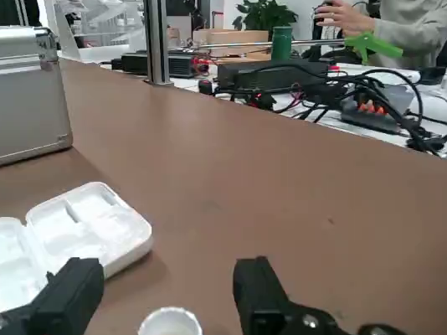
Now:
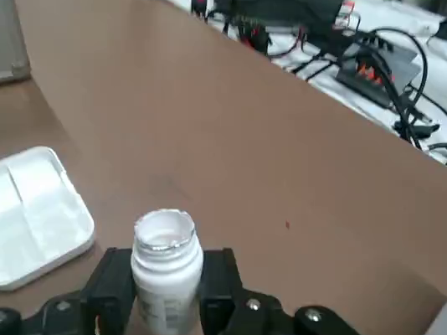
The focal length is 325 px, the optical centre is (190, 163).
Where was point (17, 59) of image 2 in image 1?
[62, 131]
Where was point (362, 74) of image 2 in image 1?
[363, 110]
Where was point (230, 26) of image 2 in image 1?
[236, 98]
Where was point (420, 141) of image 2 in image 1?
[436, 150]
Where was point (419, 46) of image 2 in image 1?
[406, 79]
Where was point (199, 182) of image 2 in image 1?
[238, 200]
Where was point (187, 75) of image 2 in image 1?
[208, 131]
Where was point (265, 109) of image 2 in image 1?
[283, 145]
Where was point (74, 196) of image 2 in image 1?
[129, 211]
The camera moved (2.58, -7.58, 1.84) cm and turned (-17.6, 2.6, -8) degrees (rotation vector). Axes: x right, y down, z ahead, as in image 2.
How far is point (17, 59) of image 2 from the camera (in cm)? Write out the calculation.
Match in image 1: (62, 131)
Lens distortion: small
Without the rotation = (62, 131) rotated by (17.6, -2.6, 8) degrees = (46, 0)
Shift in y = 0 - 59 = -59 px
Pixels from centre = 0 - 163 = -163 px
Depth = (focal length * move down - pixels from centre * move ahead) / shift = (325 * (-7.58) - (-163) * 1.84) / (-59) = (-2463.5 - (-299.92)) / (-59) = -2163.58 / (-59) = 36.7 cm
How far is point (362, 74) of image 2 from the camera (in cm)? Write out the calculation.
Match in image 1: (363, 110)
Lens distortion: small
Without the rotation = (363, 110) rotated by (17.6, -2.6, 8) degrees = (372, 28)
Shift in y = 28 - 74 = -46 px
Pixels from centre = 28 - 163 = -135 px
Depth = (focal length * move down - pixels from centre * move ahead) / shift = (325 * (-7.58) - (-135) * 1.84) / (-46) = (-2463.5 - (-248.4)) / (-46) = -2215.1 / (-46) = 48.2 cm
